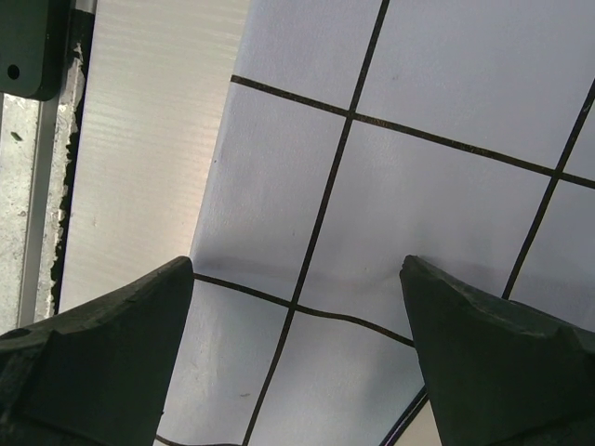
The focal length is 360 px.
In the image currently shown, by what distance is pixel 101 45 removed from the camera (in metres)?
0.159

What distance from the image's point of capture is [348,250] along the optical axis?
153 millimetres

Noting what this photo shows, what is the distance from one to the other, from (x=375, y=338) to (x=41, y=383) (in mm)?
124

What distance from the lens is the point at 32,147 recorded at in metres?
0.173

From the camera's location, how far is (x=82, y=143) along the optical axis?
168 mm

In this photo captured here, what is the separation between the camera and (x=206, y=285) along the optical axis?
0.545 feet

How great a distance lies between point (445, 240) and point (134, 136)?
14.2 centimetres

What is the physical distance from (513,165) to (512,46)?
43 millimetres

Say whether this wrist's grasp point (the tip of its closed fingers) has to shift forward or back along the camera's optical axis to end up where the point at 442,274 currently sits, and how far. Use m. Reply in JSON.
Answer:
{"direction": "back", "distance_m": 0.031}

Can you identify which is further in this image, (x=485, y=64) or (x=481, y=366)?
(x=485, y=64)

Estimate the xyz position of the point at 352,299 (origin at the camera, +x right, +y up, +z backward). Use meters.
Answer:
(0.022, -0.033, -0.156)

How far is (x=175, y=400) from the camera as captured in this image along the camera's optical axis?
0.179 meters

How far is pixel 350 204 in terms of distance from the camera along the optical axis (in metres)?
0.150

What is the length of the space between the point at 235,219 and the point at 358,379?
0.293 ft

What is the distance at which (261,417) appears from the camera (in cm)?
17.3

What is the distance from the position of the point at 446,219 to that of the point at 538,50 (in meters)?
0.068

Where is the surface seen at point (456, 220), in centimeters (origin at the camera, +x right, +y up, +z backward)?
(6.2, 0.1, -14.3)

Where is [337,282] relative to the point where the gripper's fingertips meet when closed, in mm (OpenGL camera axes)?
(18, -9, -6)

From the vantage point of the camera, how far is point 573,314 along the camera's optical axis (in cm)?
14.1

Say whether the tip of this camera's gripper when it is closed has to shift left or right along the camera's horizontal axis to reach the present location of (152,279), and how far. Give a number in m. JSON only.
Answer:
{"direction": "left", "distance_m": 0.045}

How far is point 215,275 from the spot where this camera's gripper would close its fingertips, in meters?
0.041

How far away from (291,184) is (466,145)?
70 mm

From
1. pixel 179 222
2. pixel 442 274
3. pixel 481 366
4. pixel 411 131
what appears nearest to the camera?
pixel 481 366

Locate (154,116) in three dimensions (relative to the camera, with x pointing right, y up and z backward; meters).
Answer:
(-0.064, 0.047, -0.159)

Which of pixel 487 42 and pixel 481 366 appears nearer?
pixel 481 366

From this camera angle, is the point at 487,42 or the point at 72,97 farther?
the point at 72,97

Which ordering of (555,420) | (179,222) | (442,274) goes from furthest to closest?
1. (179,222)
2. (442,274)
3. (555,420)
